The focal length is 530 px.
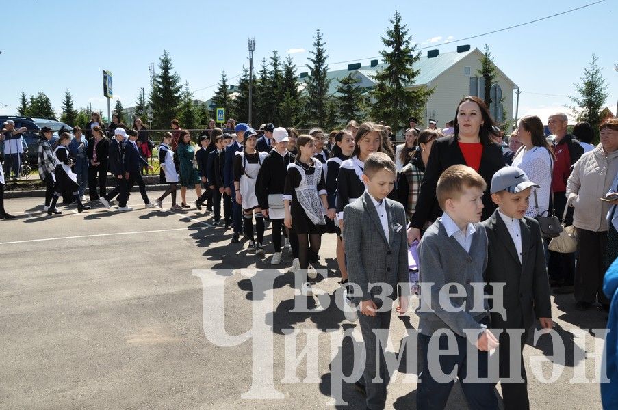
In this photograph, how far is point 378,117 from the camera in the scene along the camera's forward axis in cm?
4453

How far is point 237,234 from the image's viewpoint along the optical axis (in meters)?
9.52

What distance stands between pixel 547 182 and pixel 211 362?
3789 mm

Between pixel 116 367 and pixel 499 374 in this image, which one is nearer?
pixel 499 374

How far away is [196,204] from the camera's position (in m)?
13.5

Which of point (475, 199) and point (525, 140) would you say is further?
point (525, 140)

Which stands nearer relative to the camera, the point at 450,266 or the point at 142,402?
the point at 450,266

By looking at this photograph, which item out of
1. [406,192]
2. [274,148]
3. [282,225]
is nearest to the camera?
[406,192]

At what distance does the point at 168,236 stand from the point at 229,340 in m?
5.69

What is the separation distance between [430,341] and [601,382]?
4.56ft

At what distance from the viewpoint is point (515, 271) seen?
10.5ft

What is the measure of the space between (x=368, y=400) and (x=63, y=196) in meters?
12.0

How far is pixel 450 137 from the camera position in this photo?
4383 millimetres

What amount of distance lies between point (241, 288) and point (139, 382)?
102 inches

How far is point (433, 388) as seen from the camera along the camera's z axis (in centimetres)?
305

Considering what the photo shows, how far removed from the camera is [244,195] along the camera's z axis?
888 cm

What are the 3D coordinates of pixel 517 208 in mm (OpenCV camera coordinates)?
(1272, 19, 3213)

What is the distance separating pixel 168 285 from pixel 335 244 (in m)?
3.54

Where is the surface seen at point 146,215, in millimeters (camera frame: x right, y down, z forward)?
(-3959, 259, 12828)

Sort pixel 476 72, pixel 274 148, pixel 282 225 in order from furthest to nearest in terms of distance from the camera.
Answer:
1. pixel 476 72
2. pixel 282 225
3. pixel 274 148

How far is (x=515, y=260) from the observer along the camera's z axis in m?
3.20

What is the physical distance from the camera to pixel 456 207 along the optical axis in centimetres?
303

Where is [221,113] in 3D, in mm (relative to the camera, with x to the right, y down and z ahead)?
(-4496, -4689, 26969)
